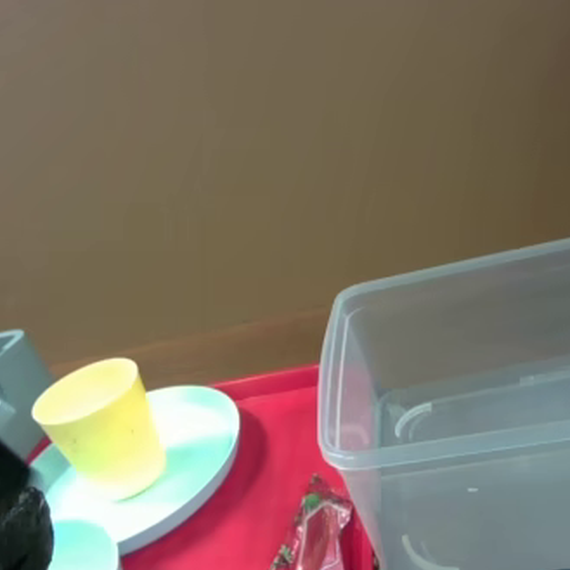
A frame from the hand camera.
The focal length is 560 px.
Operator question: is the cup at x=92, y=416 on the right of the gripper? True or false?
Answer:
False
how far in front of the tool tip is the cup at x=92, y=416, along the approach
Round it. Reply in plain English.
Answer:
Only counting the approach direction, the cup at x=92, y=416 is forward of the fingertip plane by 9 inches.
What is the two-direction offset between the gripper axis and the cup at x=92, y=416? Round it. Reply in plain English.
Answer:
The sideways and vertical offset from the gripper's axis to the cup at x=92, y=416 is 6 inches to the left and 6 inches down.
